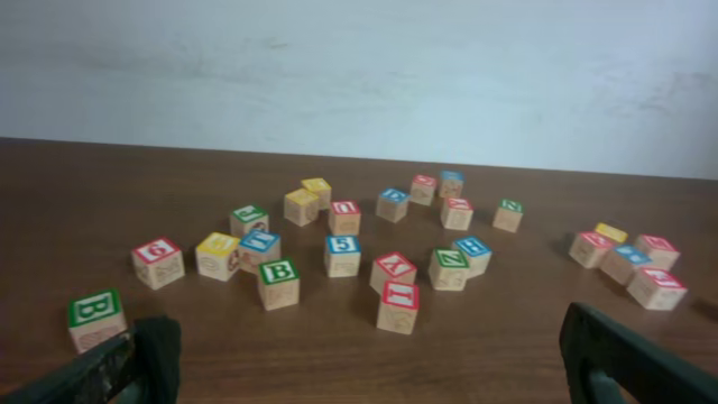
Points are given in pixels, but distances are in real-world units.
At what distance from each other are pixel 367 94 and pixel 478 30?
0.194 m

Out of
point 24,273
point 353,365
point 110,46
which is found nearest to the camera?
point 353,365

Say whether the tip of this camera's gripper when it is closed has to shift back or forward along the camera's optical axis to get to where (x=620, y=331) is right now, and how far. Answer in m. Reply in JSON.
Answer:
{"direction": "back", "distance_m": 0.023}

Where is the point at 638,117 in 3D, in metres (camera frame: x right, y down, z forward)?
(0.508, -0.156, 0.656)

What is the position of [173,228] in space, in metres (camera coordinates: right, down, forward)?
(-0.210, 0.029, 0.410)

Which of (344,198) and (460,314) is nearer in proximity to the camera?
(460,314)

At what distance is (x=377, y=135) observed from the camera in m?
0.621

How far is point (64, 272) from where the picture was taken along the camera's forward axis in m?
0.335

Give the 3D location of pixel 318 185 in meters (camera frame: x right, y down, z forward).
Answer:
(-0.053, -0.022, 0.470)

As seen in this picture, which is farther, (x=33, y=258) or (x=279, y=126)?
(x=279, y=126)

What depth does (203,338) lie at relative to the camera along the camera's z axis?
290mm

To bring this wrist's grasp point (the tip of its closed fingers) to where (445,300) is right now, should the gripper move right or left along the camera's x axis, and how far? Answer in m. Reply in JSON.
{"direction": "right", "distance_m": 0.086}

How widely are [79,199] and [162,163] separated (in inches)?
4.95

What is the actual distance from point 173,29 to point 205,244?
34.6cm

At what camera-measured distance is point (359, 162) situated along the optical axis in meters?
0.626

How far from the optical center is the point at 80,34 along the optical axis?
1.636 feet

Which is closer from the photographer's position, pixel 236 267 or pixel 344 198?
pixel 236 267

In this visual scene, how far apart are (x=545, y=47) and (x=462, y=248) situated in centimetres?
39.9

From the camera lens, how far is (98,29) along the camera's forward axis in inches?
19.63

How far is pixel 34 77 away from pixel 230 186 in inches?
13.05

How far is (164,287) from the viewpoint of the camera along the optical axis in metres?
0.332

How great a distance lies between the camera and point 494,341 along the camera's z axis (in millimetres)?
319

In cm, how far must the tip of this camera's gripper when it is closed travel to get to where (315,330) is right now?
22.9

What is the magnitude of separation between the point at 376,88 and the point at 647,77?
47.2 centimetres

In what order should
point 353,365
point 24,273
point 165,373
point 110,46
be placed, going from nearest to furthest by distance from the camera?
point 165,373
point 353,365
point 24,273
point 110,46

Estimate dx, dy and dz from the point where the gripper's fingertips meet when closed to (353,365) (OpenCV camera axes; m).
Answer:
(-0.003, 0.093, 0.188)

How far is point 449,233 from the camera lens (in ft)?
1.517
